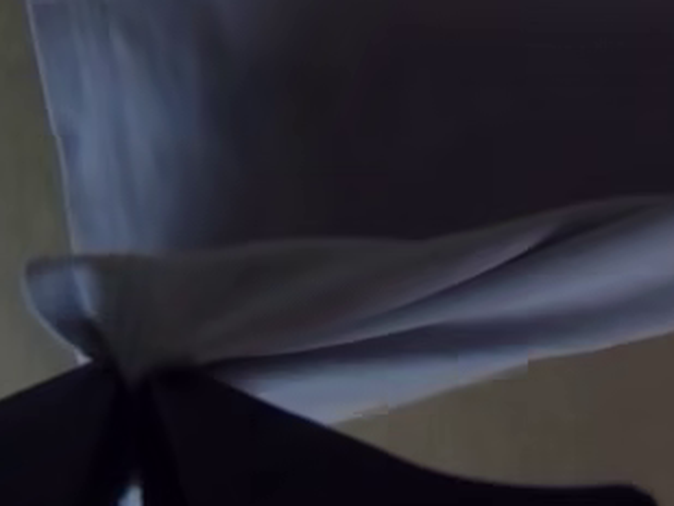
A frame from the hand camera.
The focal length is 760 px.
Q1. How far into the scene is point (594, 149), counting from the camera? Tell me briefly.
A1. 219 millimetres, roughly.

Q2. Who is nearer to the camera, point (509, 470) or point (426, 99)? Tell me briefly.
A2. Point (426, 99), I think.

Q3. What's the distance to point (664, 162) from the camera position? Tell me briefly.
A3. I'd say 227 millimetres.

